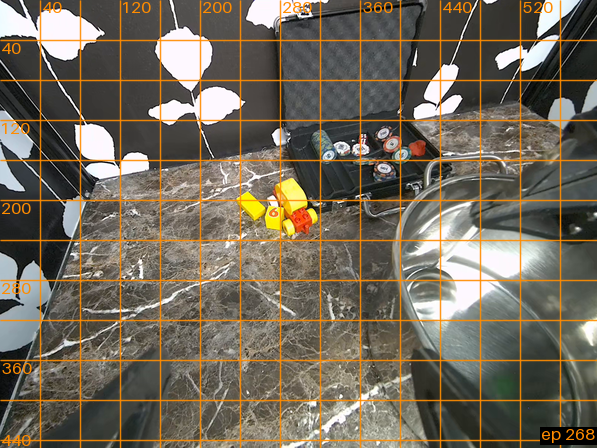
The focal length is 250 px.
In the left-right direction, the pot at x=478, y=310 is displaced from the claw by 26.8 centimeters to the right.
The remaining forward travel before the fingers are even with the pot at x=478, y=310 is 19.8 centimeters.
